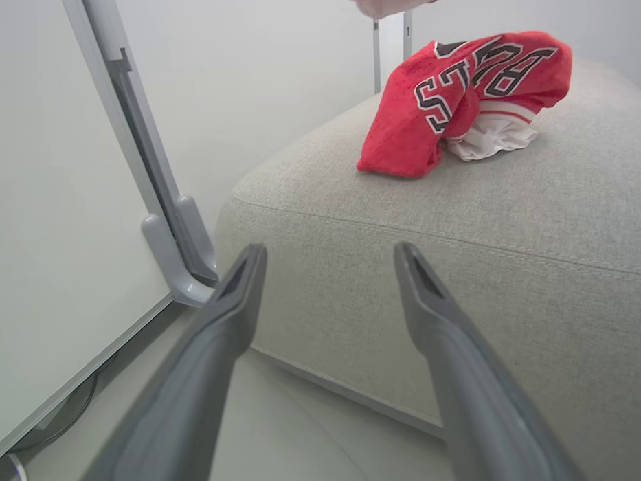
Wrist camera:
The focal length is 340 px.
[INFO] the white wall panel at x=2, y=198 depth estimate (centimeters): 42.3
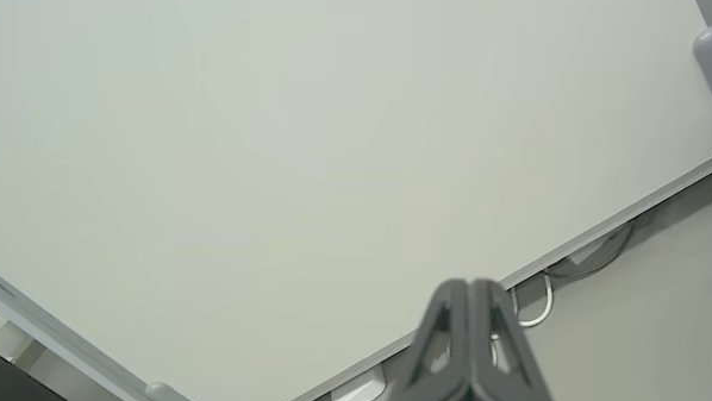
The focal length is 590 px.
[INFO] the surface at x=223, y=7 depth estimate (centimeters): 70.3
